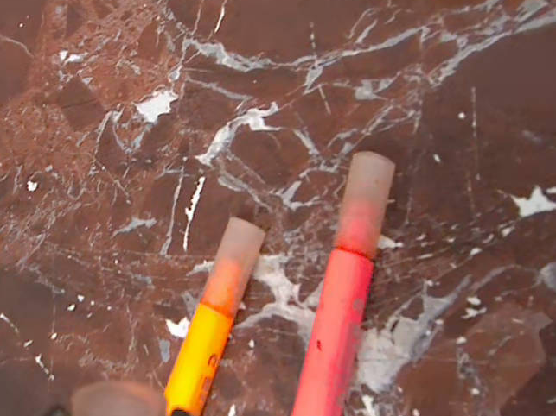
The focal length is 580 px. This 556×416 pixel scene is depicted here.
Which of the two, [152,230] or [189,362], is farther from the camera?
[152,230]

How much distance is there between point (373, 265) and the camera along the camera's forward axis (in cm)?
24.8

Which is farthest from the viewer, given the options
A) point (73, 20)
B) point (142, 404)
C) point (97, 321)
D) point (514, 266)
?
point (73, 20)

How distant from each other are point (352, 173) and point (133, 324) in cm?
11.1

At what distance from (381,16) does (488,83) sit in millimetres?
50

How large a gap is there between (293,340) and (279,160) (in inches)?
2.73

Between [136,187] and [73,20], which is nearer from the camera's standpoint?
[136,187]

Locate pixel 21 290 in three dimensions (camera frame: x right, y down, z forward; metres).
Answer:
(-0.126, 0.040, 0.277)

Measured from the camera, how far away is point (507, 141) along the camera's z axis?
249 mm

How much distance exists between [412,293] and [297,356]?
4.7cm

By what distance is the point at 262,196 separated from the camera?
26.4 cm

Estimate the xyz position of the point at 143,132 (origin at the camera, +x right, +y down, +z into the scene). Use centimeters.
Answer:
(-6.6, -3.4, 28.4)

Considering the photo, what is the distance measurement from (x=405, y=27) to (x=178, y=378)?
16.7 cm

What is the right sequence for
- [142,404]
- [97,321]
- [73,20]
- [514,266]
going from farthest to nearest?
[73,20], [97,321], [514,266], [142,404]

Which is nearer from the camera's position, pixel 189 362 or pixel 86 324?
pixel 189 362

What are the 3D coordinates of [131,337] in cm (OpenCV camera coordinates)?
(-6.6, 5.4, 26.1)

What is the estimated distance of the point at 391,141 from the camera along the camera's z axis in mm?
258

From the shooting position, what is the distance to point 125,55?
0.976 ft

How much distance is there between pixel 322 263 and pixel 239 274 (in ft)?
0.11

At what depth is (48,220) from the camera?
0.931 ft

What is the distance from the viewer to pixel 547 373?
230 millimetres

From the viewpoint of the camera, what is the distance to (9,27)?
323 millimetres

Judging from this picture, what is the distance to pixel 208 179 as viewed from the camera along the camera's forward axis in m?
0.27
